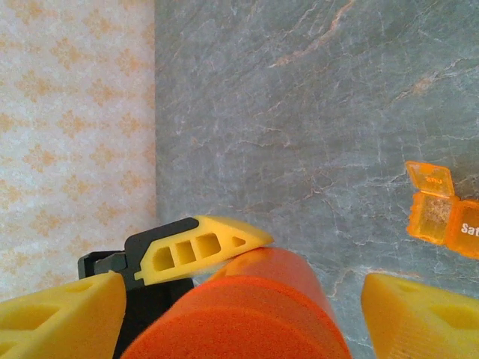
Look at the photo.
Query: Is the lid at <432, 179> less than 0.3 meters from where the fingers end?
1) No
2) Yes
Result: 2)
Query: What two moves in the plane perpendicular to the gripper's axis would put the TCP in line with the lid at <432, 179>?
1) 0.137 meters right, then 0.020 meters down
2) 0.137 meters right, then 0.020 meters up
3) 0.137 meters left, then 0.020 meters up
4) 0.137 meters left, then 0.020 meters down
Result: 1)
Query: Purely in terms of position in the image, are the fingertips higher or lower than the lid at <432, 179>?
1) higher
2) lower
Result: 2)
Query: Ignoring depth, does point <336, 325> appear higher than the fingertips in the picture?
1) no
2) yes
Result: 1)
